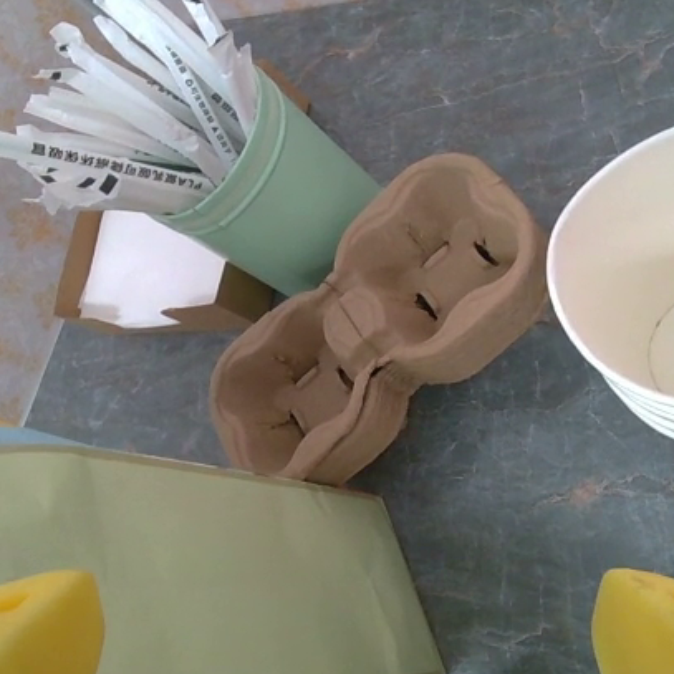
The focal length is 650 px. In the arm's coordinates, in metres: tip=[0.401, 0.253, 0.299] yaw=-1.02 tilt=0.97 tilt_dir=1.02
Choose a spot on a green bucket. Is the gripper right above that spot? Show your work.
Green bucket: at (277, 219)
Going straight down, the gripper lands at: (665, 603)
Gap right in the image ~ -0.153 m
Gap up in the image ~ 0.206 m
Image right, in the arm's axes = (cos(yaw), sin(yaw)) = (cos(-1.02), sin(-1.02)) = (0.523, -0.852)
Image up, in the arm's axes = (-sin(yaw), cos(yaw)) = (0.852, 0.523)
Move = gap right * image right + gap up * image up = -0.153 * (0.523, -0.852) + 0.206 * (0.852, 0.523) = (0.095, 0.238) m
New position = tip + move = (0.401, 0.253) + (0.095, 0.238) = (0.496, 0.491) m
Length of the move = sqrt(0.095**2 + 0.238**2) = 0.256 m
Lined up (within 0.02 m)? 0.256 >= 0.02, so no
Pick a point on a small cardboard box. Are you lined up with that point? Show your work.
Small cardboard box: at (244, 298)
Going straight down, the gripper lands at: (665, 603)
Gap right in the image ~ -0.248 m
Gap up in the image ~ 0.213 m
Image right, in the arm's axes = (cos(yaw), sin(yaw)) = (cos(-1.02), sin(-1.02)) = (0.523, -0.852)
Image up, in the arm's axes = (-sin(yaw), cos(yaw)) = (0.852, 0.523)
Move = gap right * image right + gap up * image up = -0.248 * (0.523, -0.852) + 0.213 * (0.852, 0.523) = (0.052, 0.323) m
New position = tip + move = (0.401, 0.253) + (0.052, 0.323) = (0.453, 0.576) m
Length of the move = sqrt(0.052**2 + 0.323**2) = 0.327 m
Lined up (within 0.02 m)? 0.327 >= 0.02, so no
